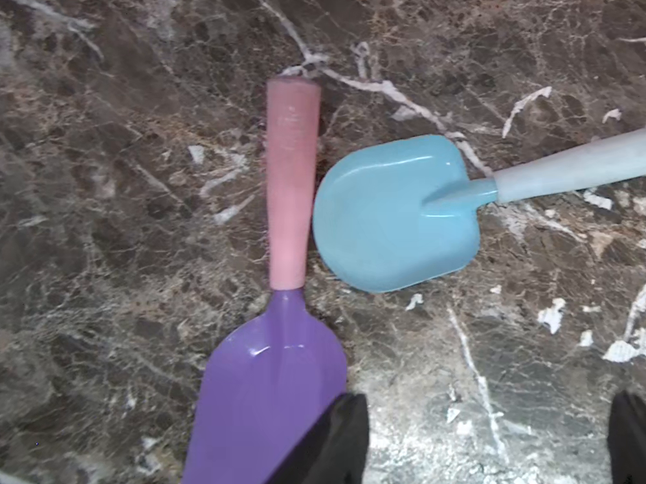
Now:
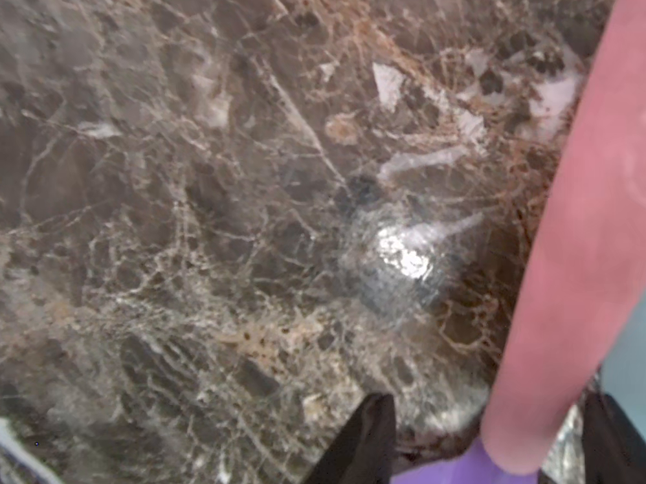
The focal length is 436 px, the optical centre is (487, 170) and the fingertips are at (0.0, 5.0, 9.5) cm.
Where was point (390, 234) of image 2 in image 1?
[210, 219]
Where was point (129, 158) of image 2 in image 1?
[53, 230]
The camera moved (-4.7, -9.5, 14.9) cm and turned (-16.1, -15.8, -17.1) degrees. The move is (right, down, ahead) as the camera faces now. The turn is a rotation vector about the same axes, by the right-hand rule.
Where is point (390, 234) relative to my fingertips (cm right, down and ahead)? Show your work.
Same point in image 1: (210, 219)
Lens distortion: small
Corrected for the turn = (210, 219) rotated by (16.1, 15.8, 17.1) degrees = (366, 38)
Parallax in y = 38 - 234 = -196 px
Pixels from centre = 38 - 170 = -132 px
Depth = (focal length · move down - pixels from centre · move ahead) / parallax = (436 · (-9.5) - (-132) · 14.9) / (-196) = (-4142 - (-1966.8)) / (-196) = -2175.2 / (-196) = 11.1 cm
Right of the camera = (x - centre x) · depth / focal length = (390 - 487) · 11.1 / 436 = -2.5 cm
Down from the camera = (y - centre y) · depth / focal length = (234 - 170) · 11.1 / 436 = 1.6 cm
From the fingertips = (right, down, depth) - fingertips = (-2.5, 1.6, 11.1) - (0.0, 5.0, 9.5) = (-2.5, -3.4, 1.6) cm
Between the fingers? no
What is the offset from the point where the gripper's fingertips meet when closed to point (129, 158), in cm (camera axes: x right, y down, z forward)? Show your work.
Same point in image 1: (53, 230)
Lens distortion: small
Corrected for the turn = (53, 230) rotated by (16.1, 15.8, 17.1) degrees = (251, 14)
Parallax in y = 14 - 158 = -144 px
Pixels from centre = 14 - 170 = -156 px
Depth = (focal length · move down - pixels from centre · move ahead) / parallax = (436 · (-9.5) - (-156) · 14.9) / (-144) = (-4142 - (-2324.4)) / (-144) = -1817.6 / (-144) = 12.6 cm
Right of the camera = (x - centre x) · depth / focal length = (129 - 487) · 12.6 / 436 = -10.3 cm
Down from the camera = (y - centre y) · depth / focal length = (158 - 170) · 12.6 / 436 = -0.3 cm
From the fingertips = (right, down, depth) - fingertips = (-10.3, -0.3, 12.6) - (0.0, 5.0, 9.5) = (-10.3, -5.3, 3.1) cm
Between the fingers? no
